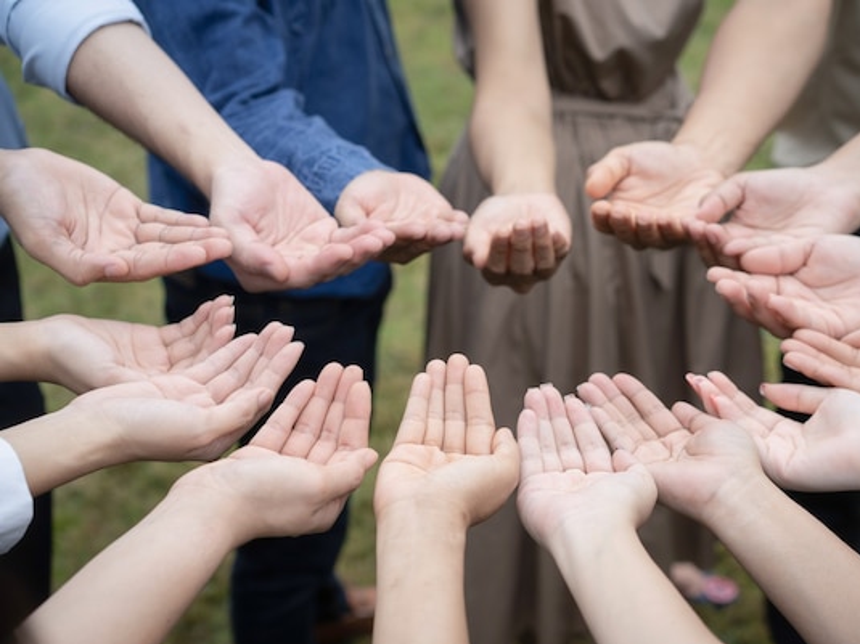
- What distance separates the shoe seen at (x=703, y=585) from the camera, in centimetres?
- approximately 249.6 centimetres
